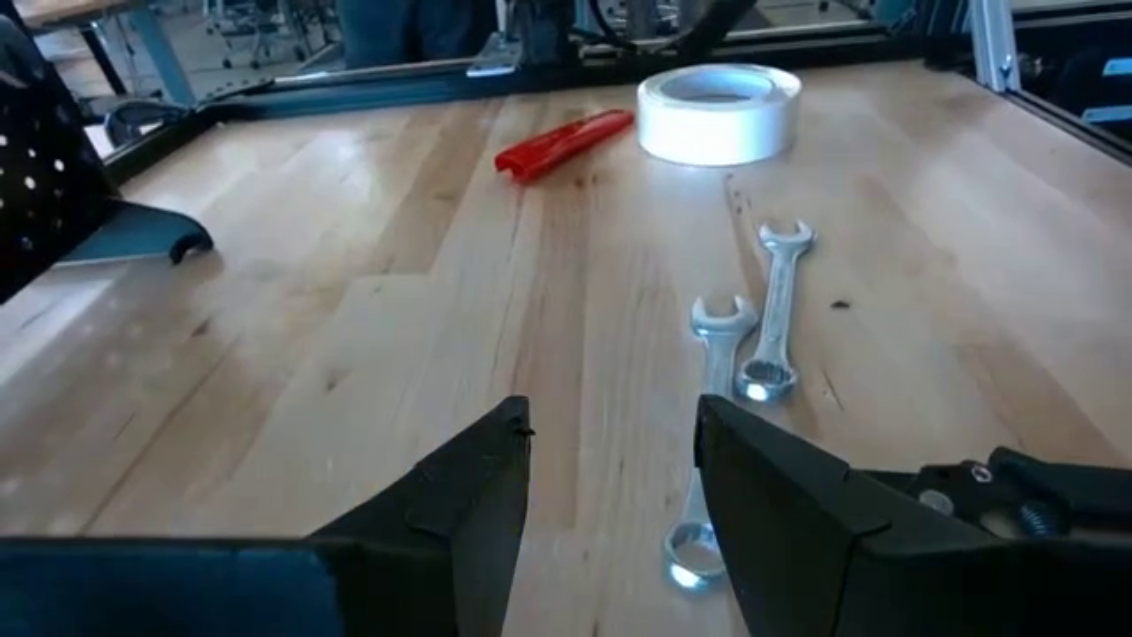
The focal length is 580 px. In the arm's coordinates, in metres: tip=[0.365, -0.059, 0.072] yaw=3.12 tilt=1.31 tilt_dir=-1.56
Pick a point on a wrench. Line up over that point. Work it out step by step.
Wrench: pixel (694, 558)
Going straight down, the gripper lands at: (638, 634)
Gap right in the image ≈ 0.019 m
Gap up in the image ≈ 0.021 m
Image right, in the arm's axes = (cos(yaw), sin(yaw)) = (cos(3.12), sin(3.12)) = (-1.000, 0.022)
Image up, in the arm's axes = (-sin(yaw), cos(yaw)) = (-0.022, -1.000)
Move = gap right × image right + gap up × image up = 0.019 × (-1.000, 0.022) + 0.021 × (-0.022, -1.000) = (-0.019, -0.021) m
New position = tip + move = (0.365, -0.059) + (-0.019, -0.021) = (0.346, -0.080) m
Distance to move = √((-0.019)² + (-0.021)²) = 0.028 m
Already lined up (within 0.02 m)? 0.028 ≥ 0.02, so no
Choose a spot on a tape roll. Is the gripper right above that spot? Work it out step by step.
Tape roll: pixel (717, 108)
Going straight down, the gripper lands at: (638, 634)
Gap right in the image ≈ 0.081 m
Gap up in the image ≈ 0.308 m
Image right, in the arm's axes = (cos(yaw), sin(yaw)) = (cos(3.12), sin(3.12)) = (-1.000, 0.022)
Image up, in the arm's axes = (-sin(yaw), cos(yaw)) = (-0.022, -1.000)
Move = gap right × image right + gap up × image up = 0.081 × (-1.000, 0.022) + 0.308 × (-0.022, -1.000) = (-0.088, -0.306) m
New position = tip + move = (0.365, -0.059) + (-0.088, -0.306) = (0.277, -0.365) m
Distance to move = √((-0.088)² + (-0.306)²) = 0.318 m
Lined up (within 0.02 m)? 0.318 ≥ 0.02, so no
